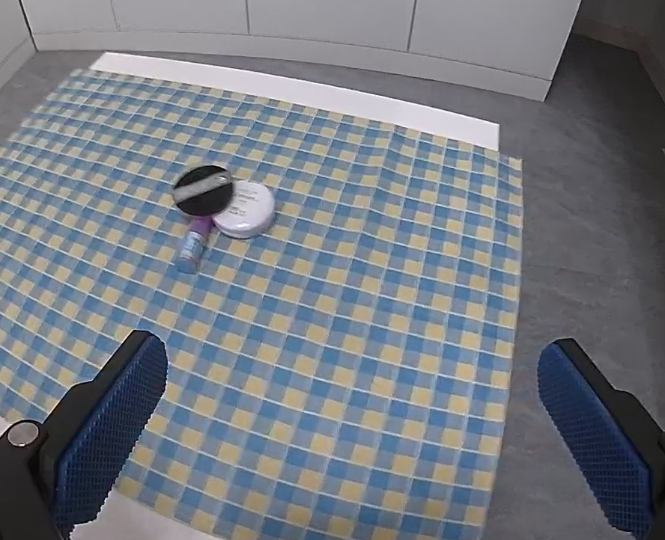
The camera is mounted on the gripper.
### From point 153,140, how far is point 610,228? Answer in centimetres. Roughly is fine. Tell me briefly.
The straight-line distance between point 153,140 and point 610,228 is 103 centimeters.

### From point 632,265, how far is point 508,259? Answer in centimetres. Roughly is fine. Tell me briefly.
The straight-line distance between point 632,265 and point 508,259 is 78 centimeters.

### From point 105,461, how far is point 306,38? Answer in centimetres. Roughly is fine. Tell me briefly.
The straight-line distance between point 105,461 and point 306,38 is 131 centimeters.

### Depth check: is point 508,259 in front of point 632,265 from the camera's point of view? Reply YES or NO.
YES.

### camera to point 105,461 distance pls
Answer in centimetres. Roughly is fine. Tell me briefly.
From where the picture was taken, point 105,461 is about 8 centimeters away.

